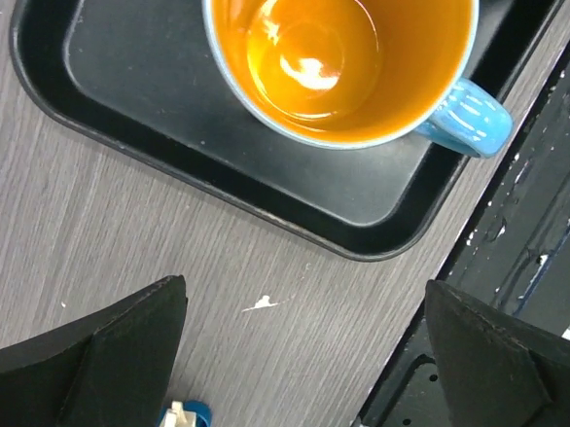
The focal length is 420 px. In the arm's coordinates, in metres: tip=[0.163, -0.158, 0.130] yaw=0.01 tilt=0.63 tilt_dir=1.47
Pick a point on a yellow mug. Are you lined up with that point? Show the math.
Yellow mug: pixel (340, 66)
Spot straight below the gripper: (294, 224)
Offset right in the image ≈ 0.028 m
Offset up in the image ≈ 0.087 m
Image right, in the arm's axes = (cos(yaw), sin(yaw)) = (cos(0.01), sin(0.01)) = (1.000, 0.010)
Image up, in the arm's axes = (-sin(yaw), cos(yaw)) = (-0.010, 1.000)
Move = offset right · image right + offset up · image up = 0.028 · (1.000, 0.010) + 0.087 · (-0.010, 1.000) = (0.027, 0.087) m
Target = tip + move = (0.163, -0.158) + (0.027, 0.087) = (0.190, -0.071) m
Length of the move = √(0.027² + 0.087²) = 0.091 m
Lined up (within 0.02 m)? 0.091 ≥ 0.02, so no
